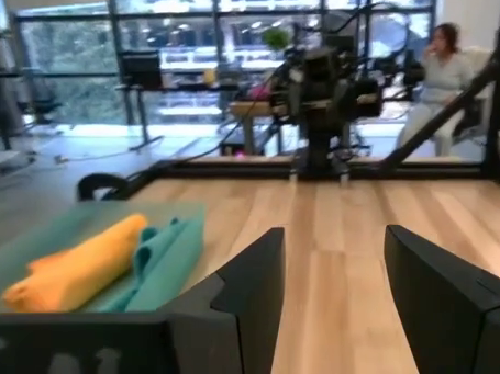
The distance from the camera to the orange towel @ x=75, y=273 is 37.1 cm.
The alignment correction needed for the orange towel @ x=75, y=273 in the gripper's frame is 24.7 cm to the left and 16.4 cm down.
